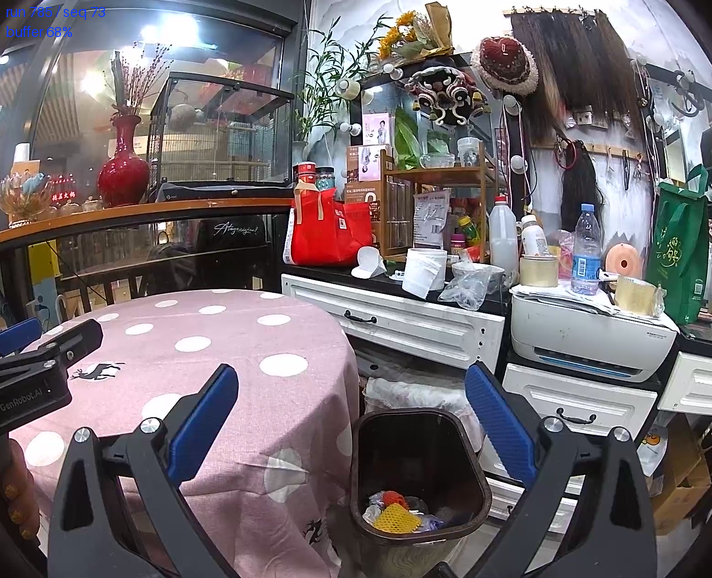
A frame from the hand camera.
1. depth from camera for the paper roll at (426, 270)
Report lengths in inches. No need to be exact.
26
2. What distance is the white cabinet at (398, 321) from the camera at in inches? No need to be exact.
29
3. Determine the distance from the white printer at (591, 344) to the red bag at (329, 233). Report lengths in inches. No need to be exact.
31
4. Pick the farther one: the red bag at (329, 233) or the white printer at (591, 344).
red bag
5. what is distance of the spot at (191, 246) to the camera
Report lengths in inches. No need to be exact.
54
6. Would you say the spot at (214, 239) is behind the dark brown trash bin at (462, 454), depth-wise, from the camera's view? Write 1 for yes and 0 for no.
1
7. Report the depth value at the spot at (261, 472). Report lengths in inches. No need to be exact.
8
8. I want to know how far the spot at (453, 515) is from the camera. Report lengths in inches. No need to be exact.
16
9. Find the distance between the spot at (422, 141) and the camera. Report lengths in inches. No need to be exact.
40
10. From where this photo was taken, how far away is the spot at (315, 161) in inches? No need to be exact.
56
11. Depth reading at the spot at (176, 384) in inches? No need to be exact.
13
